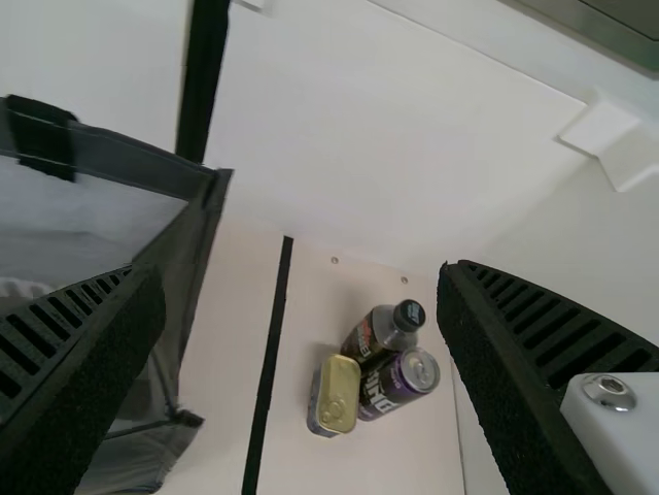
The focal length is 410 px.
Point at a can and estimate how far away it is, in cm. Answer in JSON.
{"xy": [404, 378], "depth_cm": 47.0}
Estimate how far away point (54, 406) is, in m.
0.07
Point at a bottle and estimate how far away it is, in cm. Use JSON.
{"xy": [385, 332], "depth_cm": 52.2}
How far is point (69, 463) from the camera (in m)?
0.07
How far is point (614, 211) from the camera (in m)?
0.48
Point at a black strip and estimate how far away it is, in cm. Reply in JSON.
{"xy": [209, 25], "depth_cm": 42.5}
